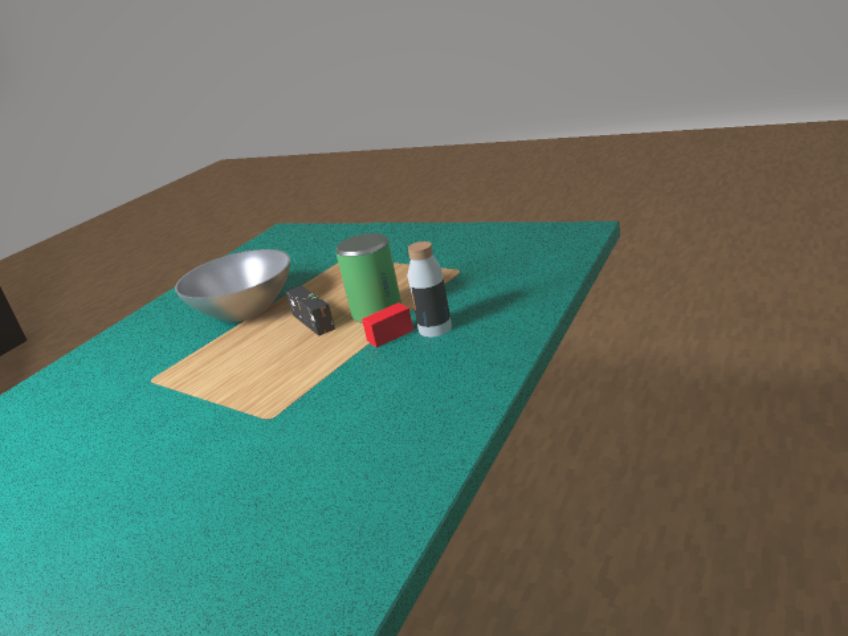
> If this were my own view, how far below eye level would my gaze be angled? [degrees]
26
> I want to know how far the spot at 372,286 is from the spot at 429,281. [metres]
0.103
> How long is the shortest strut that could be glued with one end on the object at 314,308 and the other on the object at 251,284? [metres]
0.016
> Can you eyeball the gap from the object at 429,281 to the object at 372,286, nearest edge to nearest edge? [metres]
0.052
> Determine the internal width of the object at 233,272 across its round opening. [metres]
0.171
